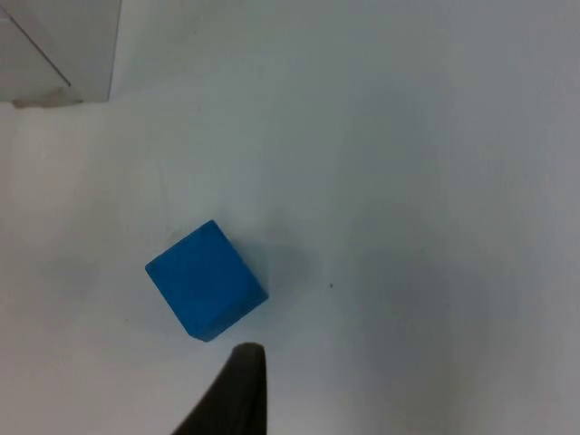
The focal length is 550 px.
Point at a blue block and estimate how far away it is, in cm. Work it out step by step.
Pixel: (200, 275)
Opposite edges: (177, 243), (234, 322)
Size in the image = sqrt((234 - 177)^2 + (322 - 243)^2) = 97 px
Physical size ≈ 6.0 cm
Depth = focal length * physical size / size in the image = 550 * 6.0 / 97 = 34.0 cm
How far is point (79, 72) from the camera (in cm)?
36.5
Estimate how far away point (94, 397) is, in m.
0.349
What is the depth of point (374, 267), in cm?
35.8
